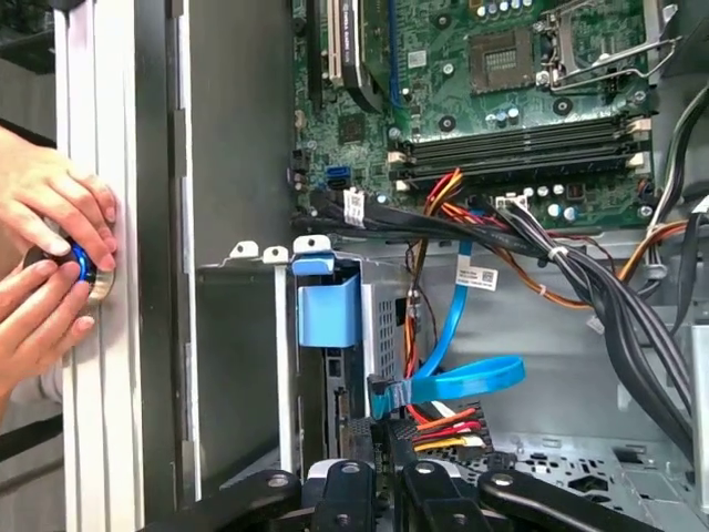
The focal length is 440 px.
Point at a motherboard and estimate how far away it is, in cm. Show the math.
Pixel: (525, 94)
Opposite edges: (295, 115), (649, 115)
Apparent size = 649 - 295 = 354 px
True size ≈ 24.0 cm
Depth = focal length * true size / apparent size = 440 * 24.0 / 354 = 29.8 cm
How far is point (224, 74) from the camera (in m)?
0.25
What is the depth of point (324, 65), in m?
0.34
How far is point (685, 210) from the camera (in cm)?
26.4
